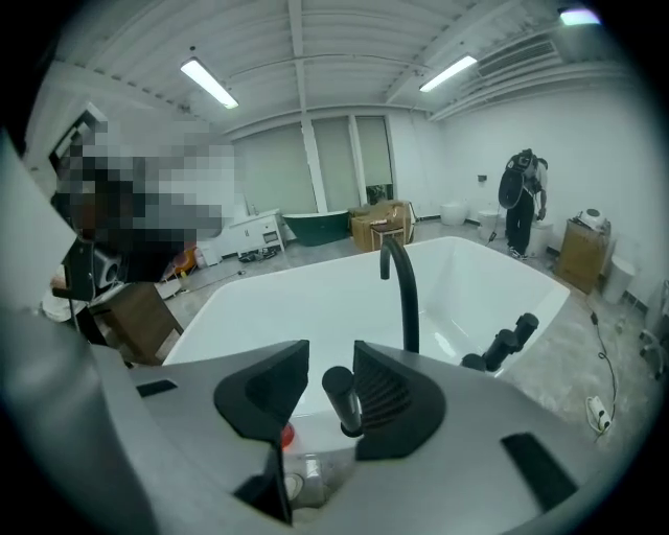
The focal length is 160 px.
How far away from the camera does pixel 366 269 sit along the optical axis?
87.3cm

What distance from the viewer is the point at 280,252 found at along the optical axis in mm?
3270

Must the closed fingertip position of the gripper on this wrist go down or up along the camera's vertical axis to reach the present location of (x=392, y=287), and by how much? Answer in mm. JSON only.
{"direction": "down", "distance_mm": 90}

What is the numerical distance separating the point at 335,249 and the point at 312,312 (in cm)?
209.0

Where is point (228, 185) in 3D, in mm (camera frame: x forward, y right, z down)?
(3119, -2462, -1860)

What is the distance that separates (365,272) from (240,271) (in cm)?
264.3

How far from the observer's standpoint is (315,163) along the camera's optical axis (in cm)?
313.9

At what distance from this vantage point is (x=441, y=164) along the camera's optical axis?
3087mm

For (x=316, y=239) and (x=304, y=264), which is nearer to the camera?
(x=304, y=264)

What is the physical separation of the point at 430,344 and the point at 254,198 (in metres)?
4.032

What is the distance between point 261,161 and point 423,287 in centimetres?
390.5

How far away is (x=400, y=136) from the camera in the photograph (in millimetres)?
2898

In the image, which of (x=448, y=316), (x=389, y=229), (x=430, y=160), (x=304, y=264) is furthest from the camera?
(x=430, y=160)

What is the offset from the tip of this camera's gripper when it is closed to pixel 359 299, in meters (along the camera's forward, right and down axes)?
(0.806, 0.162, 0.155)

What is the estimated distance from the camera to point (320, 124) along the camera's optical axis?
9.380 feet

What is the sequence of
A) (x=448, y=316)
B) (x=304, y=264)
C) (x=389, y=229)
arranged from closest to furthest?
(x=448, y=316), (x=389, y=229), (x=304, y=264)

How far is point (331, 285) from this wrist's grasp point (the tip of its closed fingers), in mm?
770

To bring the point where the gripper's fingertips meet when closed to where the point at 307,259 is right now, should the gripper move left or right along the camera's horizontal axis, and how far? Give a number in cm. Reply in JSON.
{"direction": "left", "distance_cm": 42.4}

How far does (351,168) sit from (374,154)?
2.180ft

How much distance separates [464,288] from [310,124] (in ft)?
13.025

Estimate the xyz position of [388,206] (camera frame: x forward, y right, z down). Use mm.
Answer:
(2228, 833, -868)

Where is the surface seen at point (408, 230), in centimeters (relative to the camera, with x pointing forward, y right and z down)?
(211.4, 107.8, -48.3)

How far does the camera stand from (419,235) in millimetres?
2794

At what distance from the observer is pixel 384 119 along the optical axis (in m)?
2.841

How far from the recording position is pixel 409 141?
293.8cm

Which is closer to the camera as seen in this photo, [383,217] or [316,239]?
[383,217]
